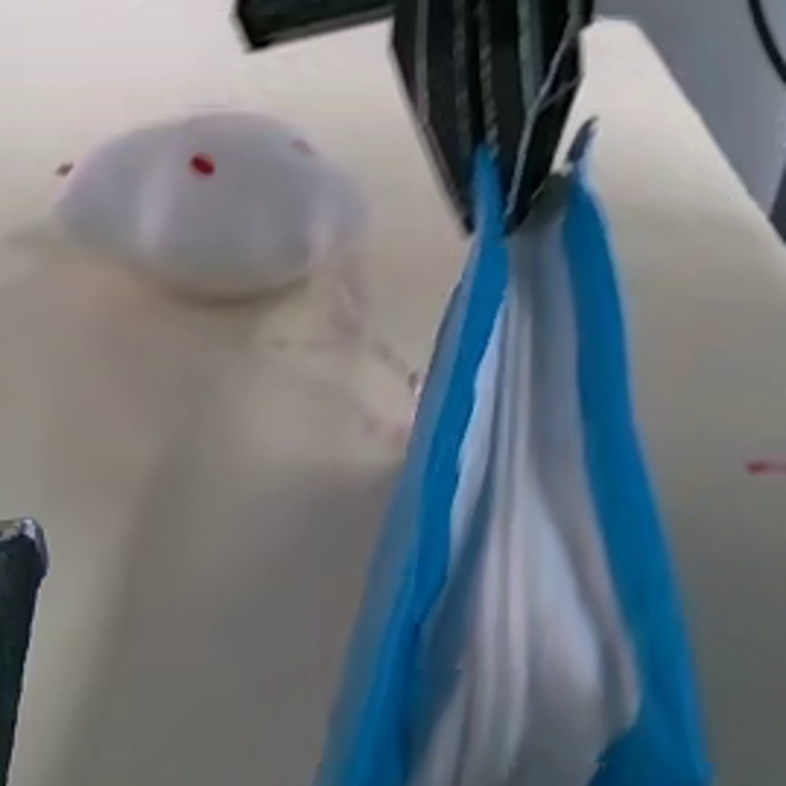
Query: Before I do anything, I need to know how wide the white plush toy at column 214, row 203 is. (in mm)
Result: 73 millimetres
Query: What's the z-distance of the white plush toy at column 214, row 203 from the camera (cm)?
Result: 32.3 centimetres
